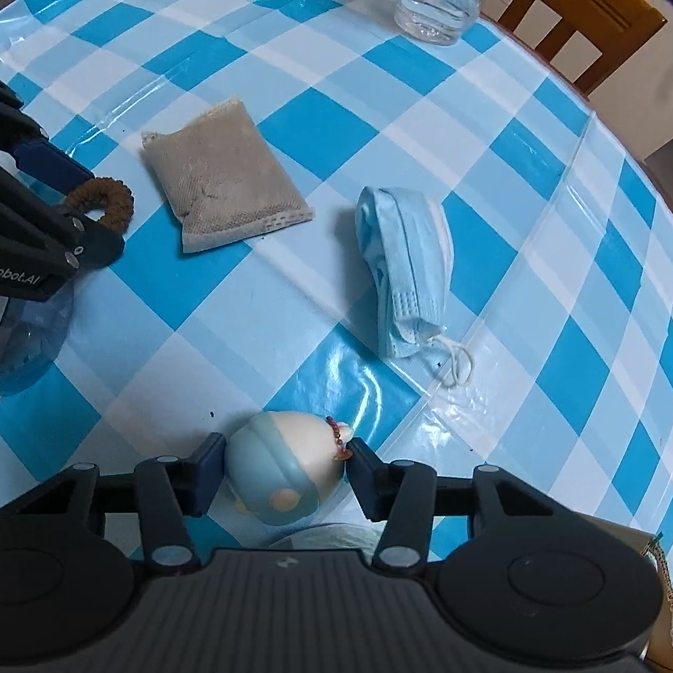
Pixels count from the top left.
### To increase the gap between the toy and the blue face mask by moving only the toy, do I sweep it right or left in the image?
Left.

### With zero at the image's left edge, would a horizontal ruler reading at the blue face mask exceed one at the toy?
Yes.

